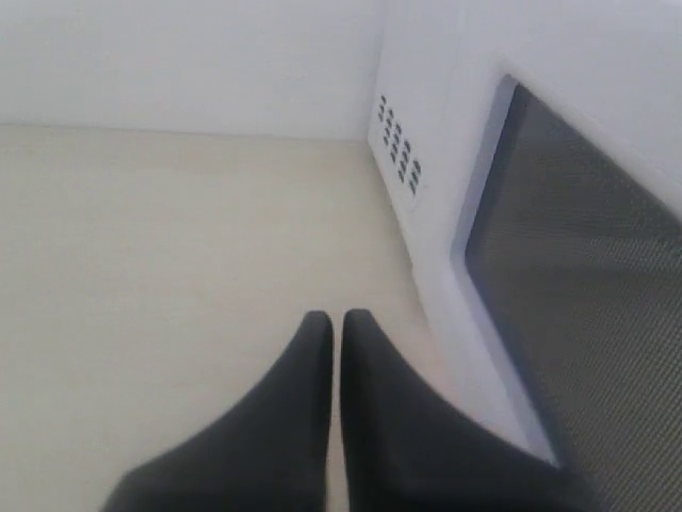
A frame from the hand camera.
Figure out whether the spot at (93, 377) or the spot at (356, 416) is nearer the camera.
the spot at (356, 416)
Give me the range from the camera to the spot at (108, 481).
26.3 centimeters
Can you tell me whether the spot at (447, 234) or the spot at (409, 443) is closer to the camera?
the spot at (409, 443)
